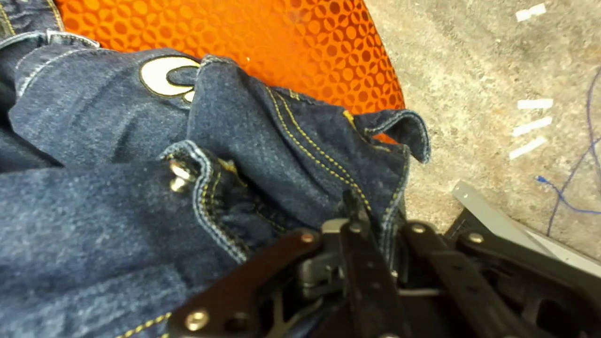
### Between the spot at pixel column 142, row 48 and the seat at pixel column 263, row 42, what's the distance?
[A] 18.4 centimetres [B] 7.9 centimetres [C] 12.1 centimetres [D] 28.1 centimetres
[C]

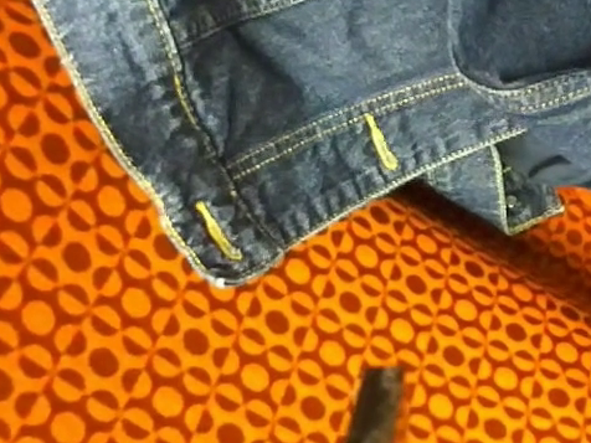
### Between the spot at pixel column 52, row 108 and the spot at pixel column 243, row 366, what's the distance?
[A] 78.8 centimetres [B] 12.7 centimetres [C] 23.4 centimetres [D] 42.9 centimetres
[B]

